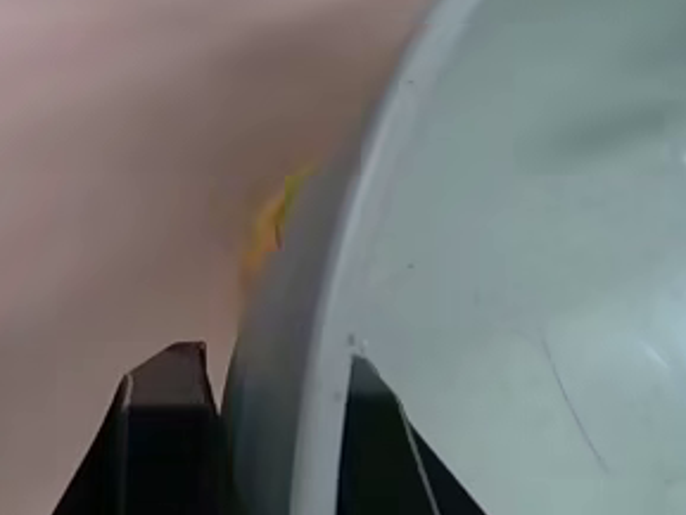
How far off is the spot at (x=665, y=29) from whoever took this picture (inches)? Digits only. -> 4.6
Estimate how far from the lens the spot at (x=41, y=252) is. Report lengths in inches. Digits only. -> 9.9
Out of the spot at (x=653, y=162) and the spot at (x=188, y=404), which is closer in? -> spot at (x=188, y=404)
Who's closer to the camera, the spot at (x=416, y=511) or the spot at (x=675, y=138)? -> spot at (x=416, y=511)
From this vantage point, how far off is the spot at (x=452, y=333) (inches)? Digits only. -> 5.0
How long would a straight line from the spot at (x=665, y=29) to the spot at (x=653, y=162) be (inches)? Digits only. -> 0.9
